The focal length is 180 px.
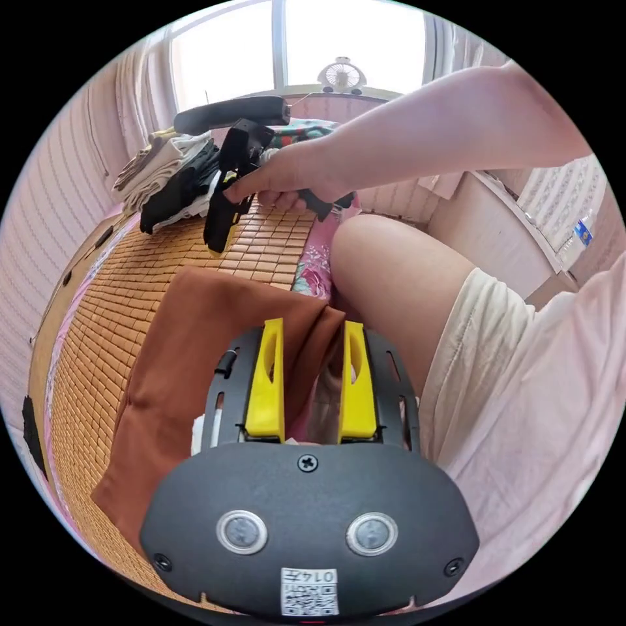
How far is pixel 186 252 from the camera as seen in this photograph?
0.421 meters

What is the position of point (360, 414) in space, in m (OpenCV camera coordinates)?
(0.019, 0.038, 0.067)

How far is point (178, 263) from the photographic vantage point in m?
0.402

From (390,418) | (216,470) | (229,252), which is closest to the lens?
(216,470)

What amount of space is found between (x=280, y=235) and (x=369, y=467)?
481mm

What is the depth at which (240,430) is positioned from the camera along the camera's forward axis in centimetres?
5.9

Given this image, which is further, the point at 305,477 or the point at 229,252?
the point at 229,252

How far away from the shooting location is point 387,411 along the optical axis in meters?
0.067

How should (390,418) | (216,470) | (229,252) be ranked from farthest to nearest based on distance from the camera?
(229,252) → (390,418) → (216,470)

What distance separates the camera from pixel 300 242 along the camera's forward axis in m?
0.418

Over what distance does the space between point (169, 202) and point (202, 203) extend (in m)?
0.123

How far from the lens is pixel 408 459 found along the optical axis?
4.5 centimetres

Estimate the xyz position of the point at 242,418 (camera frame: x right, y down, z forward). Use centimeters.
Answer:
(-2.8, 3.9, 6.3)

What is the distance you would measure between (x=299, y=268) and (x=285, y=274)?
33 mm

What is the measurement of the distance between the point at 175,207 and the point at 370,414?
70.9 cm

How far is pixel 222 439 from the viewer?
55 millimetres

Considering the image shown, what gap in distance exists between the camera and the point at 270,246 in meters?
0.415

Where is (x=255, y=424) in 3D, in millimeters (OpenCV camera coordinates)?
(-22, 40, 61)

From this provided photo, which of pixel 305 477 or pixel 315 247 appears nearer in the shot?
pixel 305 477

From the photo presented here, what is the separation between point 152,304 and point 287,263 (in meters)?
0.352

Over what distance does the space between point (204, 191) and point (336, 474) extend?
68.9 centimetres

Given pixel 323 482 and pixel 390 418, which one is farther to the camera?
pixel 390 418

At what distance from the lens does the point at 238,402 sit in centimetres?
6.9
